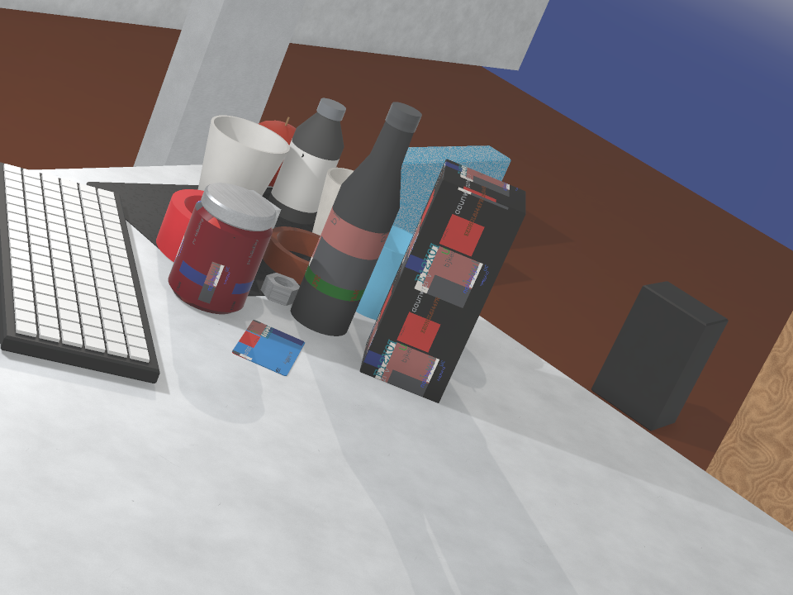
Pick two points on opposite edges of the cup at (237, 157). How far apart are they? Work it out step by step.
True size ≈ 8.0 cm
Opposite edges: (206, 151), (279, 165)
Size in the image = sqrt((279 - 206)^2 + (165 - 151)^2) = 74 px
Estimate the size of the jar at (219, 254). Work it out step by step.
True size ≈ 12.1 cm
Opposite edges: (198, 308), (246, 188)
Size in the image = sqrt((246 - 198)^2 + (308 - 188)^2) = 129 px
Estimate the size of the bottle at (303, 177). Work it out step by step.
True size ≈ 14.1 cm
Opposite edges: (287, 219), (334, 101)
Size in the image = sqrt((334 - 287)^2 + (219 - 101)^2) = 127 px
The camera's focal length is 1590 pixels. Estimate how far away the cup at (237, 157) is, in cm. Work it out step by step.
Depth = focal length * true size / size in the image = 1590 * 8.0 / 74 = 171.9 cm
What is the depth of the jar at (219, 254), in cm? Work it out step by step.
Depth = focal length * true size / size in the image = 1590 * 12.1 / 129 = 149.1 cm
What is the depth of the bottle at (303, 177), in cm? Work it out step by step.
Depth = focal length * true size / size in the image = 1590 * 14.1 / 127 = 176.5 cm
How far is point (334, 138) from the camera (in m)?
1.743
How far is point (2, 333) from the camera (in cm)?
127.3
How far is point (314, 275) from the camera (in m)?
1.522
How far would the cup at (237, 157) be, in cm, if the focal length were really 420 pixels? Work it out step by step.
Depth = focal length * true size / size in the image = 420 * 8.0 / 74 = 45.4 cm
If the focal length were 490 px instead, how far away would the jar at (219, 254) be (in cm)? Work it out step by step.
Depth = focal length * true size / size in the image = 490 * 12.1 / 129 = 46.0 cm
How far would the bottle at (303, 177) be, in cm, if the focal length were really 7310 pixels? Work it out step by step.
Depth = focal length * true size / size in the image = 7310 * 14.1 / 127 = 811.6 cm
